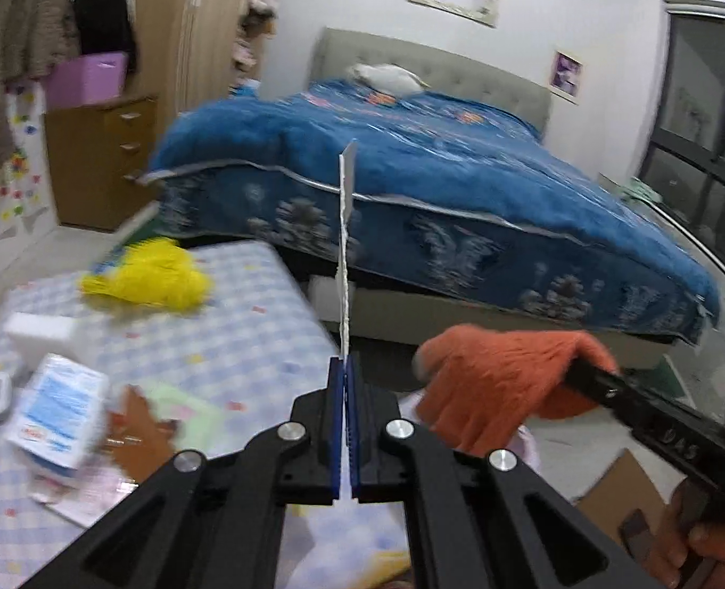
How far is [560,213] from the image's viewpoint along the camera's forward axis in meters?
0.566

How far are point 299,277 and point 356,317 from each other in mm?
162

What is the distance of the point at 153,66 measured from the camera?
1016 millimetres

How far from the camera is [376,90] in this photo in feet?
5.790

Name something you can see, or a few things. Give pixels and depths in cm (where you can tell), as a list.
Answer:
- lilac storage box (85, 77)
- grey tufted headboard (450, 68): 195.0 cm
- blue floral quilt (450, 179): 55.8 cm

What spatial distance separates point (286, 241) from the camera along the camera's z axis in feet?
2.040

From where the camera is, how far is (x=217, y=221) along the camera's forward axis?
1.957ft

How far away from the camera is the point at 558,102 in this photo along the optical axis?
6.809ft

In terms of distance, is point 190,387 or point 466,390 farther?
point 190,387

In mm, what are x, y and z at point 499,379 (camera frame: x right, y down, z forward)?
(78, 48, 170)

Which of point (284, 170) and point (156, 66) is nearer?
point (284, 170)

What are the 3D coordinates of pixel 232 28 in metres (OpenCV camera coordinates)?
(-0.728, -1.548, 1.323)

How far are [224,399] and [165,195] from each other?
50.4cm

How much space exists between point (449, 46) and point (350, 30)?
0.765 metres

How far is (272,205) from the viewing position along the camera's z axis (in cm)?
57.2

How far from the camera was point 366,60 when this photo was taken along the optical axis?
1.916 m

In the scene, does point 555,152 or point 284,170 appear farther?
point 555,152

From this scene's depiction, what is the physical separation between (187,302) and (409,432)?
347 mm
